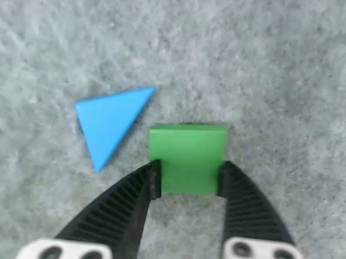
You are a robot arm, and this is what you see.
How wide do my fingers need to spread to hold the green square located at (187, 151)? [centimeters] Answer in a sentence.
A grasp on the green square located at (187, 151) requires a jaw opening of about 3.5 cm.
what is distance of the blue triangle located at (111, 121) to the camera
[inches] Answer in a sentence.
The z-distance from the camera to the blue triangle located at (111, 121) is 4.1 in.
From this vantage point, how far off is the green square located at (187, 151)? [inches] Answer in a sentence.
The range from the camera to the green square located at (187, 151) is 4.4 in.
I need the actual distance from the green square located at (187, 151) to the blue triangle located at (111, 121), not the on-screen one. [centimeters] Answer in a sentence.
The vector from the green square located at (187, 151) to the blue triangle located at (111, 121) has a length of 3.7 cm.
